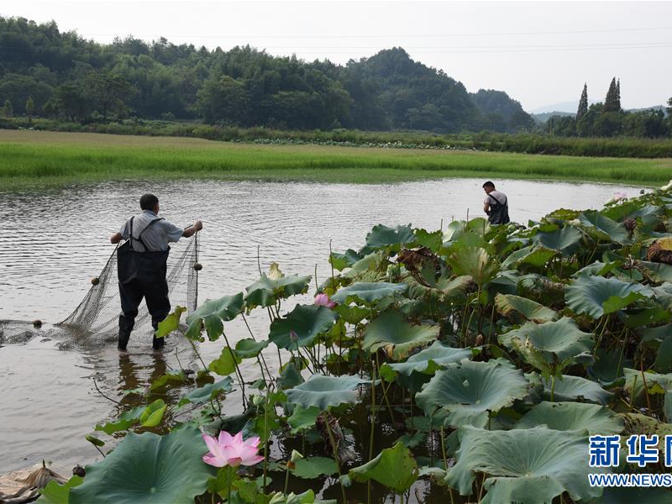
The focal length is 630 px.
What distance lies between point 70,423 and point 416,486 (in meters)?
2.43

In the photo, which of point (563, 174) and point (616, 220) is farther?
point (563, 174)

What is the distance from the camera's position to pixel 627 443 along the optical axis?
2.29 meters

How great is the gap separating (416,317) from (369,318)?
11.7 inches

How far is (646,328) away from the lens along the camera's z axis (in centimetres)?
346

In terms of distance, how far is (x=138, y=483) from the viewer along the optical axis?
6.80 feet

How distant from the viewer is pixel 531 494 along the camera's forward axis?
1.76 meters

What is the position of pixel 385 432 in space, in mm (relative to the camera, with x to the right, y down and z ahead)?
(304, 1113, 3866)

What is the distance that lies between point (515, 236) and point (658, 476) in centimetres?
306

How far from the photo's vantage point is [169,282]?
6441 mm

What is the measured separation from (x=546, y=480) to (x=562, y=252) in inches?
108

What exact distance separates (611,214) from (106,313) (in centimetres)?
474

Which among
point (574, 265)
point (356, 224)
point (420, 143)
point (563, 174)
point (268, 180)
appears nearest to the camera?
point (574, 265)

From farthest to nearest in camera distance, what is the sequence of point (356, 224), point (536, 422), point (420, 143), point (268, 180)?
point (420, 143), point (268, 180), point (356, 224), point (536, 422)

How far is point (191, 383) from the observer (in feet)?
16.3

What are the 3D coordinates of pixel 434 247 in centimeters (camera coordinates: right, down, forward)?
(70, -3, 445)

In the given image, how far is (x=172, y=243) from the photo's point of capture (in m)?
6.63

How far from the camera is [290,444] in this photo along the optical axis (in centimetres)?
373

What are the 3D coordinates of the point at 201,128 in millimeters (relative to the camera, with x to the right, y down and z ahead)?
(-13469, -12384, 62711)

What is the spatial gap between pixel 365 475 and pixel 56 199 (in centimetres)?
1551

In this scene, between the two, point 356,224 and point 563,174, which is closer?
point 356,224

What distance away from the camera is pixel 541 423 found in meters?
2.50

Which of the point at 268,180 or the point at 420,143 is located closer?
the point at 268,180
